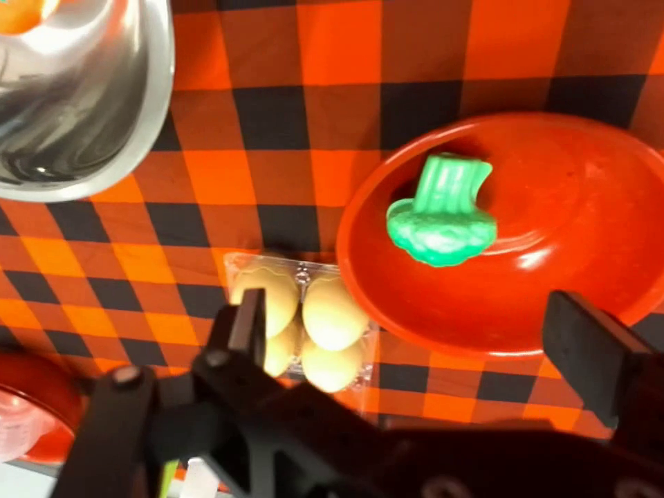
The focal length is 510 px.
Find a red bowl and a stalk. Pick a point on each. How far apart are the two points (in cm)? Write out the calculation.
Red bowl: at (597, 277), depth ≈ 27.5 cm
Stalk: at (451, 182), depth ≈ 25.9 cm
Difference across the image ≈ 9.7 cm
Depth difference = 27.5 - 25.9 = 1.6 cm
Distance = √(difference across the image² + depth difference²) = √(9.7² + 1.6²) = 9.8 cm
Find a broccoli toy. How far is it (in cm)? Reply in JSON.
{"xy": [440, 211], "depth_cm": 26.1}
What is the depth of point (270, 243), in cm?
35.0
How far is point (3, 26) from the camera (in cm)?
24.2
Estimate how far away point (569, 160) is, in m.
0.265
